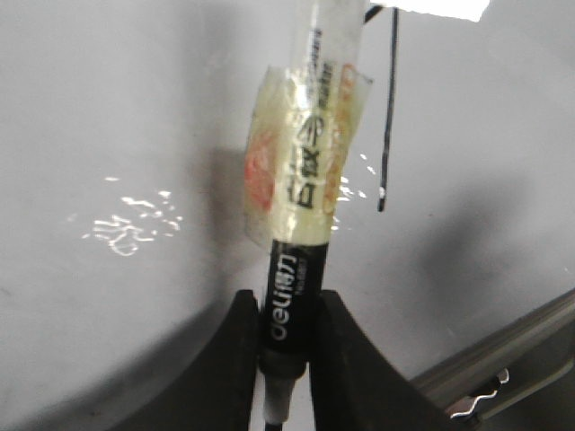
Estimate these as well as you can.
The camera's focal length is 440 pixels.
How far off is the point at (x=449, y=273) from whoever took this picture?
21.2 centimeters
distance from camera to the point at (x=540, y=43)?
24.9 centimeters
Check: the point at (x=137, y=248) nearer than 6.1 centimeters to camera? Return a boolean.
false
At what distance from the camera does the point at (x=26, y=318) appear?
10.9 centimeters
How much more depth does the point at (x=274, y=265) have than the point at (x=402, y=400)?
4.2 centimeters
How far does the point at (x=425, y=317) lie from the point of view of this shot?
20.4 centimeters
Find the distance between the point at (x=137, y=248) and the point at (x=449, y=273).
15.0 centimeters
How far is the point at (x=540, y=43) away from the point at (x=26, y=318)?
27.3 centimeters
